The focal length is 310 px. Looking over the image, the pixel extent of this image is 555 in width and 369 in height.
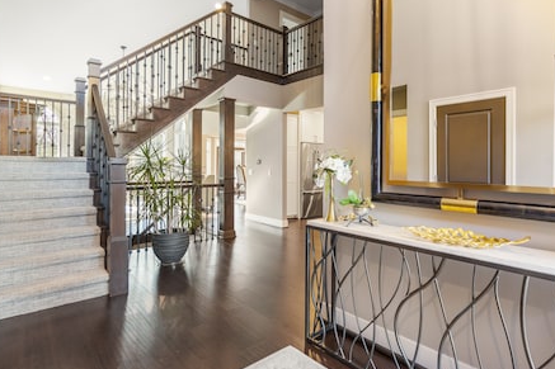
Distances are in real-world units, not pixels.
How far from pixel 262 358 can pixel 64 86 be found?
12.2m

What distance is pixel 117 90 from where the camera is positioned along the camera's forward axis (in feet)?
16.5

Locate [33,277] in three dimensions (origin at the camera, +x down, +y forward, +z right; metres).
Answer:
(0.81, 3.12, -2.15)

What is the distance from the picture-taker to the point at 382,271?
2101 mm

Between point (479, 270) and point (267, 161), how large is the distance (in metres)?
5.43

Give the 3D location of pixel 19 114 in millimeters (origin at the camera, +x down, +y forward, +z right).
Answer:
(-1589, 7469, -5636)

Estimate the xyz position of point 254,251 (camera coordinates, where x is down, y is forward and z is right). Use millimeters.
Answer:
(962, 4734, -297)

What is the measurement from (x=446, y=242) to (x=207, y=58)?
5997 millimetres

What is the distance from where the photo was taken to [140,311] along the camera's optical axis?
292cm

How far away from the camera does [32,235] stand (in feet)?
10.9

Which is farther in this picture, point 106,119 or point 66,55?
point 66,55

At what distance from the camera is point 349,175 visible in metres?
2.03

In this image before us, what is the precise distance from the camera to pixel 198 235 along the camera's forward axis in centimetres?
569

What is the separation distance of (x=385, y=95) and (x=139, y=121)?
3962 millimetres

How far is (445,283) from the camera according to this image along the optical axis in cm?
175

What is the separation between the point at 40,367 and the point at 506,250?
275 centimetres

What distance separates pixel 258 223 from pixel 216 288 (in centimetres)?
362

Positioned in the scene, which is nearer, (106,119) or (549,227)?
(549,227)

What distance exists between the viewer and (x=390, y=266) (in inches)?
80.7

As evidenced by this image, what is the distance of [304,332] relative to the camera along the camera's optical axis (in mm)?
2430

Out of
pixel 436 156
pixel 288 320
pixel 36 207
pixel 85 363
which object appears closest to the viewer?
pixel 436 156

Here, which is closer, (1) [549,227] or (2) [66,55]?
(1) [549,227]

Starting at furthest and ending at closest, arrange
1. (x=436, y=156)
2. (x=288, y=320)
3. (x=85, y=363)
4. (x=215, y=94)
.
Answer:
(x=215, y=94)
(x=288, y=320)
(x=85, y=363)
(x=436, y=156)
